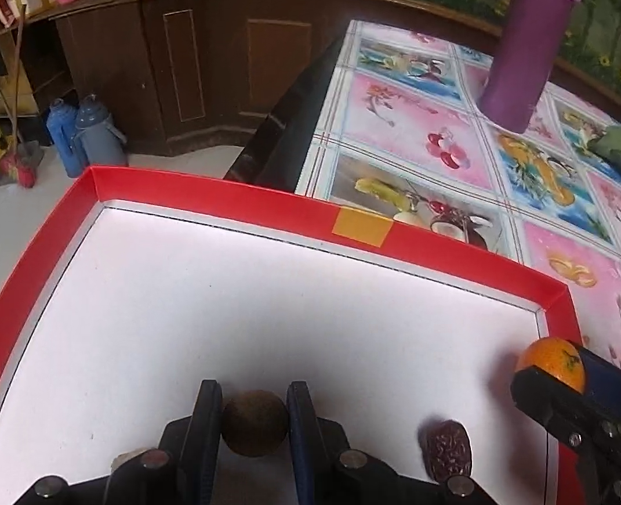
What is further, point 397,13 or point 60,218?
point 397,13

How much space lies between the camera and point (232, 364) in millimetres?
129

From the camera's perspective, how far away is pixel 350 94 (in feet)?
0.96

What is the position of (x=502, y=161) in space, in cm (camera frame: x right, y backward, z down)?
(17.3, -28.1, -8.5)

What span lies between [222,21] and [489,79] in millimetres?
1090

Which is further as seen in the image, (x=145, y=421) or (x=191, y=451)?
(x=145, y=421)

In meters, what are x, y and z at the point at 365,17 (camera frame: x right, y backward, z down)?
(0.209, -0.983, -0.770)

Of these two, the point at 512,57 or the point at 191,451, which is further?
the point at 512,57

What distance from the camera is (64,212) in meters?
0.14

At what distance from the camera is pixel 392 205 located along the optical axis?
21.3cm

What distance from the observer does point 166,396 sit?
11.6cm

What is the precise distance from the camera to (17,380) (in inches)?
4.10

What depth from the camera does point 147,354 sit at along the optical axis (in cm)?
12.5

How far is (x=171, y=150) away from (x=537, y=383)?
4.996 feet

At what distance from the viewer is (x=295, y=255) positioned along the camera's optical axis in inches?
6.52

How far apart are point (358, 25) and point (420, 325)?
1.555 feet

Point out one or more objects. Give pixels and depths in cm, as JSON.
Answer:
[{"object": "dark red date", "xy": [447, 449], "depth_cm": 10.8}, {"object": "red-rimmed tray", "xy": [37, 278], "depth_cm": 12.1}, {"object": "round brown fruit", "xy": [255, 424], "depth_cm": 10.2}]

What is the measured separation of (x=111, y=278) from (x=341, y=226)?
10.6 cm
